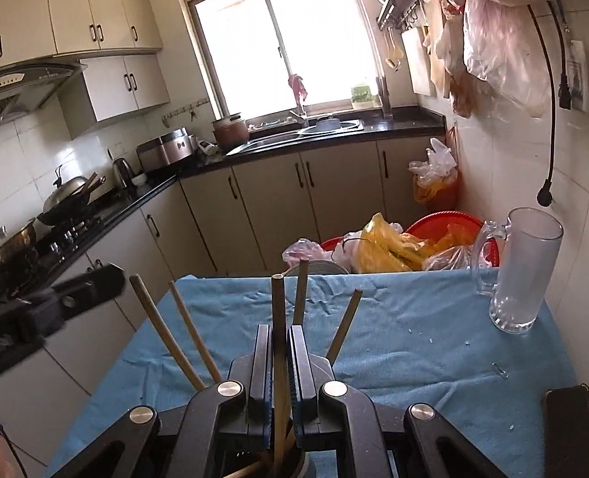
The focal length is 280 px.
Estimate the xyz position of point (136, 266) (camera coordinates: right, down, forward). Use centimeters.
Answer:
(-72.6, 11.9, 115.3)

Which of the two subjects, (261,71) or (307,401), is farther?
(261,71)

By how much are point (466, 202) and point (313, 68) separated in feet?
4.232

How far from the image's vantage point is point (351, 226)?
1.446 m

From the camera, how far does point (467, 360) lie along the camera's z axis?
0.906 feet

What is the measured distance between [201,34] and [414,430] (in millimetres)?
2268

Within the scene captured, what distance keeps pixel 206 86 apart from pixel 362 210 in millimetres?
1358

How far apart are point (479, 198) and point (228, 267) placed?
1478mm

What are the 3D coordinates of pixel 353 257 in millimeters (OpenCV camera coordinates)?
(168, 51, 796)

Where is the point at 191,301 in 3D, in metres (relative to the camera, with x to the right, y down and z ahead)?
(-0.195, 0.117, 0.503)

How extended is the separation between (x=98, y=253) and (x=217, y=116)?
4.258 feet

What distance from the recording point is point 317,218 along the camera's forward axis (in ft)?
4.815

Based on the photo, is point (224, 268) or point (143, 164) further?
point (224, 268)

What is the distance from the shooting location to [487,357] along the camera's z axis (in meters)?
0.268

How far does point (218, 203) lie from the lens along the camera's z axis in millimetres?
1539

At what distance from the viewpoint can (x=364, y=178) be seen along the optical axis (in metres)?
1.294

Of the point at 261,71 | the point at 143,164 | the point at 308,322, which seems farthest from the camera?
the point at 261,71

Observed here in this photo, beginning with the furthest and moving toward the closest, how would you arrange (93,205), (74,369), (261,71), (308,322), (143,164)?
(261,71), (143,164), (93,205), (74,369), (308,322)

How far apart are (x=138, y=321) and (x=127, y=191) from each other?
0.792 metres

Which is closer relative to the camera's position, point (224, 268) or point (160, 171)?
point (160, 171)

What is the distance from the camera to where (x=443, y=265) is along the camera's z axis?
679 millimetres

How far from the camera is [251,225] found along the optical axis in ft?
5.175

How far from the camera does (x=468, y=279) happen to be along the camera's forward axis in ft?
1.285
